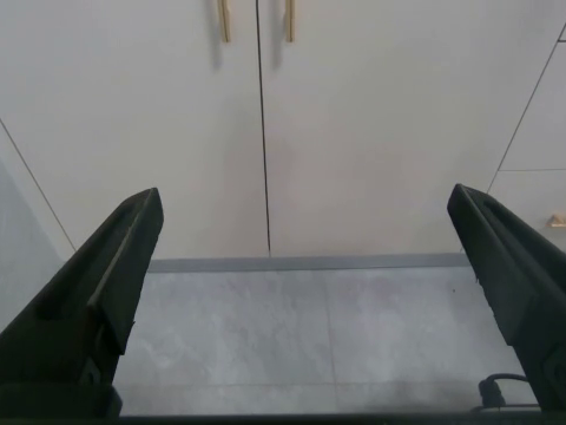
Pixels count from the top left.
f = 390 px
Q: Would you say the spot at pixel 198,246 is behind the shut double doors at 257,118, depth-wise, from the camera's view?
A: Yes
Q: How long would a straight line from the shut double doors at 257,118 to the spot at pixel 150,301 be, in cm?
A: 55 cm
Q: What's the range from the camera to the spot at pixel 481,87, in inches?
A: 23 in
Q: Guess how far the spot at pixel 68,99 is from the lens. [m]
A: 0.57 m
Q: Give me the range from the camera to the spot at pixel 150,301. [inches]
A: 36 in
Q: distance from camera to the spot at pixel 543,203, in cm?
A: 78 cm
